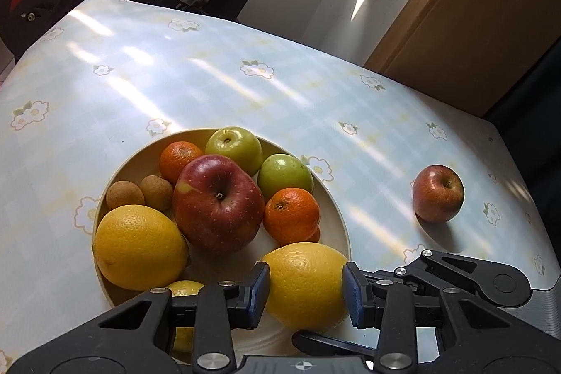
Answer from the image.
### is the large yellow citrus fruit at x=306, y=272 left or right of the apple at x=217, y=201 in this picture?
Right.

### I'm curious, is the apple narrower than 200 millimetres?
Yes.

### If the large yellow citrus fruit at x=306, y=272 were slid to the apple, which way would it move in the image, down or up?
Up.

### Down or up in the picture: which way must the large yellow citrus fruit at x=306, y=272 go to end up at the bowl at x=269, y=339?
Down.

